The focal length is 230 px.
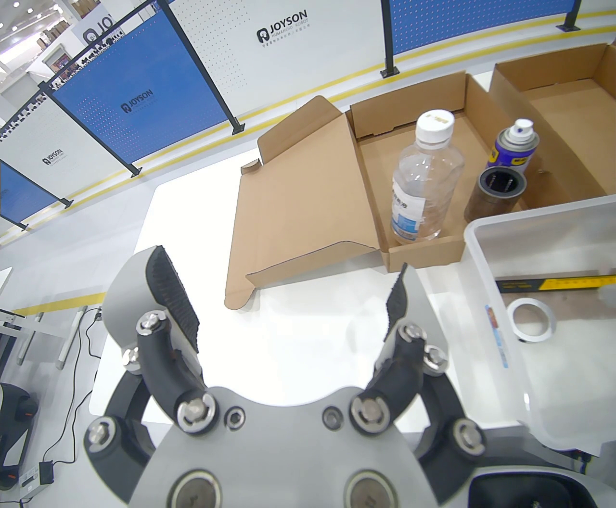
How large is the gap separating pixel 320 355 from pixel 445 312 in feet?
0.56

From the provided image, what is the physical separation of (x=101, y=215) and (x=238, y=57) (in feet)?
7.03

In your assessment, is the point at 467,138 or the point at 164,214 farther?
the point at 164,214

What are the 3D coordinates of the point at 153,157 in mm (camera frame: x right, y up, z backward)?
(-1646, 1197, -2691)

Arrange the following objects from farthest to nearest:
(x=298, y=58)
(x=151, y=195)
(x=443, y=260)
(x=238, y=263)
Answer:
(x=151, y=195), (x=298, y=58), (x=238, y=263), (x=443, y=260)

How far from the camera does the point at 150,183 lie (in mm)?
2423

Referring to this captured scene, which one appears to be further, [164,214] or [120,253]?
[120,253]

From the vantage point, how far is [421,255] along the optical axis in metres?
0.29

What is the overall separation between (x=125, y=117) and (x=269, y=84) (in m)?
1.50

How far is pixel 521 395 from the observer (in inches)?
6.50

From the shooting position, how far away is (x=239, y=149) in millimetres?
2137

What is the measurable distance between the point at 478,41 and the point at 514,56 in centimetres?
33.7

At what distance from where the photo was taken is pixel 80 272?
6.864 ft

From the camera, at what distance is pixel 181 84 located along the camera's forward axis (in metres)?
2.01

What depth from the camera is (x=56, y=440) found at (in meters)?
1.26

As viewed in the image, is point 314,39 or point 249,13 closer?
point 249,13

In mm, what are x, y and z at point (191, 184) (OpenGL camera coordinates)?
(-273, 198, -626)

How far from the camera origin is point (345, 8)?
5.157ft

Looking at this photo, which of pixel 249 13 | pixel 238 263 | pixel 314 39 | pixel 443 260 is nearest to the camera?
pixel 443 260

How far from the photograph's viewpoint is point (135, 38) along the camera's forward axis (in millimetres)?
1677

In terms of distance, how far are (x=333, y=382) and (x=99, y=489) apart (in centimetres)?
165.1

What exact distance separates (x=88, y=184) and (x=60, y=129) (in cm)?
80.7

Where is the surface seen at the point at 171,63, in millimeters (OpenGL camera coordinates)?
(-1028, 1655, -1862)
